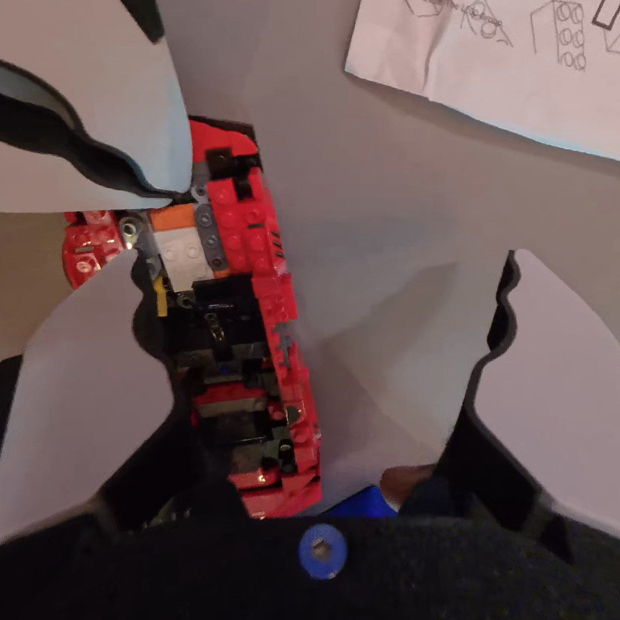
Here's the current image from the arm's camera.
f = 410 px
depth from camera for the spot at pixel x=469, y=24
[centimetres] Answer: The camera is 11.0 centimetres from the spot at pixel x=469, y=24.
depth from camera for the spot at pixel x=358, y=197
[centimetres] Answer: The camera is 14.8 centimetres from the spot at pixel x=358, y=197.
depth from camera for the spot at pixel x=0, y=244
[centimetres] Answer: The camera is 15.7 centimetres from the spot at pixel x=0, y=244.
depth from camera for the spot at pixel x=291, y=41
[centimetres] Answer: The camera is 11.8 centimetres from the spot at pixel x=291, y=41.
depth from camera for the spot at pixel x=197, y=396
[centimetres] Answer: The camera is 18.0 centimetres from the spot at pixel x=197, y=396.
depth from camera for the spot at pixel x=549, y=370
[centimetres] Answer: The camera is 7.8 centimetres from the spot at pixel x=549, y=370.
